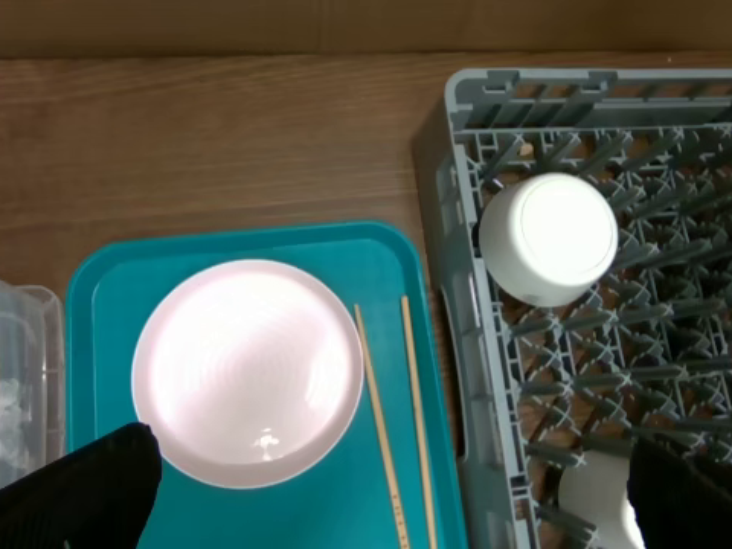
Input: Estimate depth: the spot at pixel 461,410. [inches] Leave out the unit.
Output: 17
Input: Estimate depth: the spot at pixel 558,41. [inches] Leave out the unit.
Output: 21
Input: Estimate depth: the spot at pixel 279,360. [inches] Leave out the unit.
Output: 17
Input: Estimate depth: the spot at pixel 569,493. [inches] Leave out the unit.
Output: 15
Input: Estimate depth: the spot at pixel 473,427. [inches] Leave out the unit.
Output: 16
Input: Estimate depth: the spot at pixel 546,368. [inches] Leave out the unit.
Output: 18
